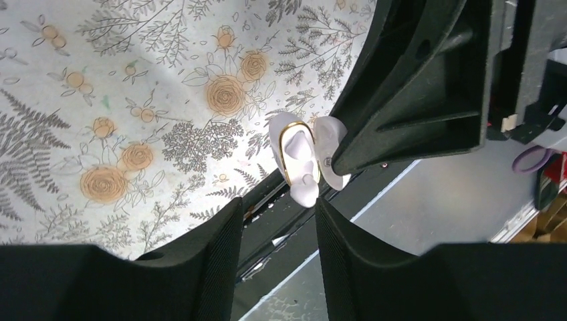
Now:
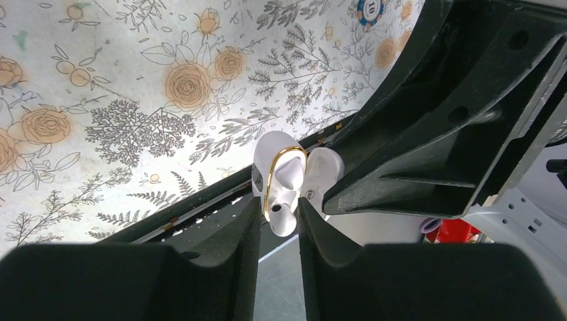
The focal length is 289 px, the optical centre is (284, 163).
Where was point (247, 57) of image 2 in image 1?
[267, 54]
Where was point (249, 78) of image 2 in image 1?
[275, 71]
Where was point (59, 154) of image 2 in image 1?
[151, 174]
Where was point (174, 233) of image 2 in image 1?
[253, 220]
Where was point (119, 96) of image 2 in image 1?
[177, 120]
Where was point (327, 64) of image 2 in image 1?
[349, 31]
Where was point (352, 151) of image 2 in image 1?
[355, 113]
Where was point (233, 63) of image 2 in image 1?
[256, 64]
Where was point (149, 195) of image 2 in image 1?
[223, 192]
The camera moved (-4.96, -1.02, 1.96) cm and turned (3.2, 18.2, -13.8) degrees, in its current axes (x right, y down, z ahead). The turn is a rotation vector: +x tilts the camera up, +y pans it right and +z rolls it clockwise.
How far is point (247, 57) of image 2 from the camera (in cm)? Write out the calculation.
In image 1: (267, 54)
Lens distortion: small
Without the rotation = (267, 54) rotated by (-3.2, -18.2, 13.8) degrees = (199, 54)
Shift in x = 199 - 247 = -48 px
Pixels from centre = 199 - 284 = -85 px
Depth = (focal length * move right - pixels from centre * move ahead) / shift = (289 * (-4.96) - (-85) * 1.96) / (-48) = (-1433.44 - (-166.6)) / (-48) = -1266.84 / (-48) = 26.4 cm
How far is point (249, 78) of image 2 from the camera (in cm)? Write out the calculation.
In image 1: (275, 71)
Lens distortion: small
Without the rotation = (275, 71) rotated by (-3.2, -18.2, 13.8) degrees = (203, 74)
Shift in x = 203 - 249 = -46 px
Pixels from centre = 203 - 284 = -81 px
Depth = (focal length * move right - pixels from centre * move ahead) / shift = (289 * (-4.96) - (-81) * 1.96) / (-46) = (-1433.44 - (-158.76)) / (-46) = -1274.68 / (-46) = 27.7 cm
